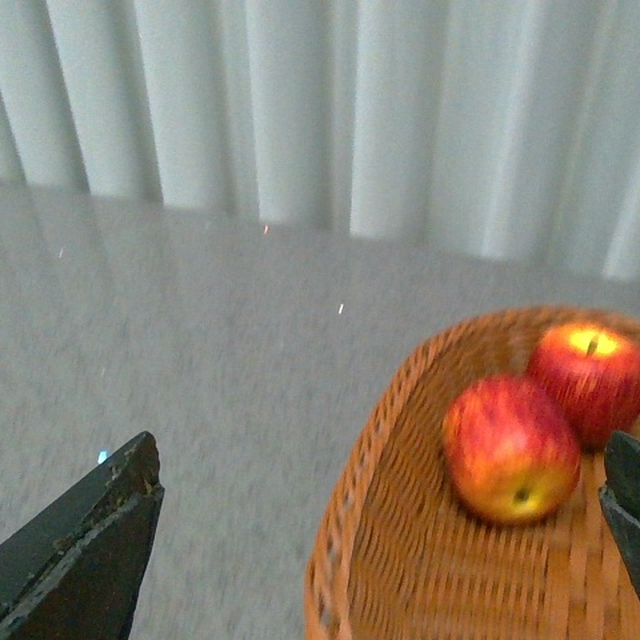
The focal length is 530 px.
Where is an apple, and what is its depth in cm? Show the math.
Position in the image: (510, 443)
Opposite edges: (470, 387), (545, 515)
Apparent span = sqrt((545 - 470)^2 + (515 - 387)^2) = 148 px
True span ≈ 7.3 cm
Distance from the camera = focal length * true span / apparent span = 530 * 7.3 / 148 = 26.1 cm
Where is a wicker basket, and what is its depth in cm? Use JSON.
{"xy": [403, 566], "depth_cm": 26.7}
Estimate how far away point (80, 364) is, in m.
0.451
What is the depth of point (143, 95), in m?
0.681
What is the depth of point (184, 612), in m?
0.265
